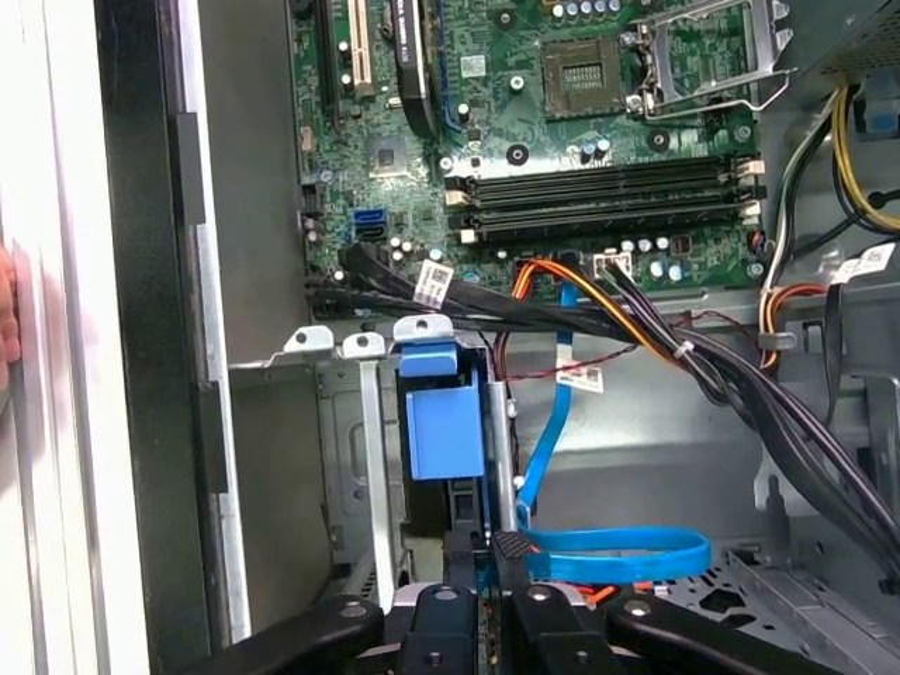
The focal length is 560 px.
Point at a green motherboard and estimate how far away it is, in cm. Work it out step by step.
Pixel: (532, 76)
Edge pixels: (300, 145), (755, 145)
Size in pixels = 755 - 300 = 455 px
Actual size ≈ 24.2 cm
Depth = focal length × actual size / size in pixels = 560 × 24.2 / 455 = 29.8 cm
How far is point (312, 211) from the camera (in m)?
0.299
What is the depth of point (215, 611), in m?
0.153
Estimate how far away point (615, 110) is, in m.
0.293
